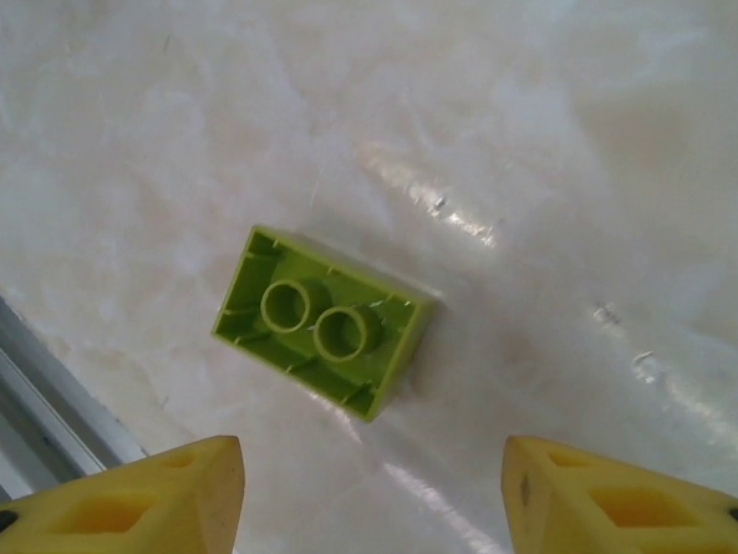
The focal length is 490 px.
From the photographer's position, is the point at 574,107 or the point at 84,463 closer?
the point at 574,107

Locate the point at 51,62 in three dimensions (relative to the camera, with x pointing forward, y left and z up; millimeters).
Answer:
(174, 114, 77)

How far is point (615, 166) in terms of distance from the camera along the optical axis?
12.1cm

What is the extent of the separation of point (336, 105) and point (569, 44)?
64 mm

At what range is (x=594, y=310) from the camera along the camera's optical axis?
122mm

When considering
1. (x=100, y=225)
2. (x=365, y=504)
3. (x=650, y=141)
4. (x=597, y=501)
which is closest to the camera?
(x=597, y=501)

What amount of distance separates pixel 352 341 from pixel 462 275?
0.112 feet

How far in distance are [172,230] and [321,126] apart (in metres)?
0.060

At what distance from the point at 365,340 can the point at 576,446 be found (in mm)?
61

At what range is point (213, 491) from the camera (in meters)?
0.078

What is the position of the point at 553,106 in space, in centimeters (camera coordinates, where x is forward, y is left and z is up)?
(12.5, -4.7, 4.4)

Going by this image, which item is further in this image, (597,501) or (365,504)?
(365,504)

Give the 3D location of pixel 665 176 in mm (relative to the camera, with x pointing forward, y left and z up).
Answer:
(118, -72, 24)

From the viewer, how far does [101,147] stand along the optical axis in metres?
0.167

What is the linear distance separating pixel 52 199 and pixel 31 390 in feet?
0.225

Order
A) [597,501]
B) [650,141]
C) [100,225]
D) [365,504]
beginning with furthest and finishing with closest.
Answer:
1. [100,225]
2. [365,504]
3. [650,141]
4. [597,501]

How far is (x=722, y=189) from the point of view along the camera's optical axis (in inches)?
4.49

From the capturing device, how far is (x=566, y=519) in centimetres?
6.6

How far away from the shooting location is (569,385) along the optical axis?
0.124 meters

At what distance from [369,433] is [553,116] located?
99mm

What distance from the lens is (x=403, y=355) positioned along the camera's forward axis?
11.9 cm

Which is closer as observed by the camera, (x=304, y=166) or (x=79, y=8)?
(x=304, y=166)

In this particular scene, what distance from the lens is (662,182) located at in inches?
4.63
